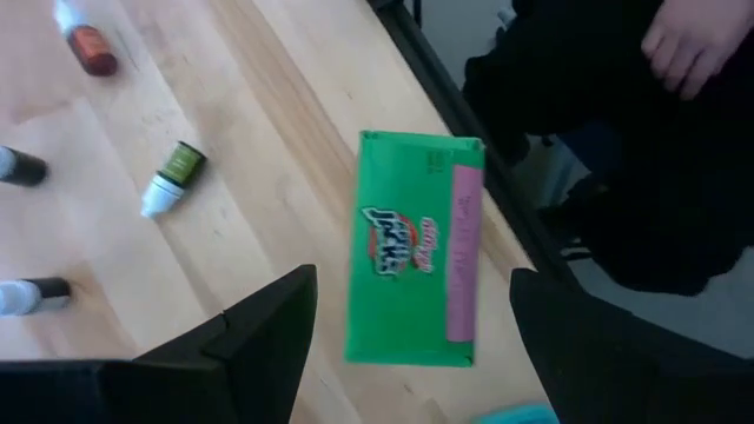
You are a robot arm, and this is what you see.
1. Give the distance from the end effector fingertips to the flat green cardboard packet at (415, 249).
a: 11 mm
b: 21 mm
a
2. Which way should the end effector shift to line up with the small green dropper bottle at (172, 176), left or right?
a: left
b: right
a
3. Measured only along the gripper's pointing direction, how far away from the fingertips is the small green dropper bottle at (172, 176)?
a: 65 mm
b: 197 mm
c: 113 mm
c
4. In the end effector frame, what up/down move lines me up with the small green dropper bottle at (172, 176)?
3 mm up
